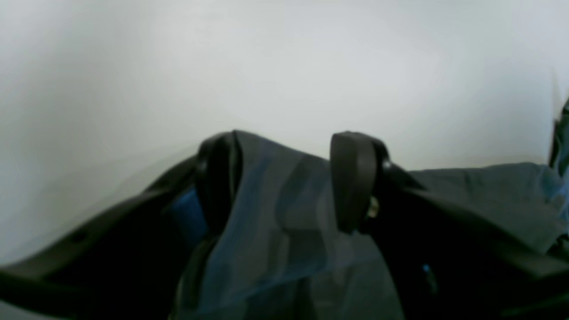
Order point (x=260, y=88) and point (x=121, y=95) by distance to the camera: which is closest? Point (x=121, y=95).
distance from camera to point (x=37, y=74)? 89 mm.
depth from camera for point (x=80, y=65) 95 mm.
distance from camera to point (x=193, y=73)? 114 mm.
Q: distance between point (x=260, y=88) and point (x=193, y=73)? 33 mm.
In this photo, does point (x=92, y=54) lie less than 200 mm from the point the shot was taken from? Yes.
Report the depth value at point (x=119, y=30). 99 mm.
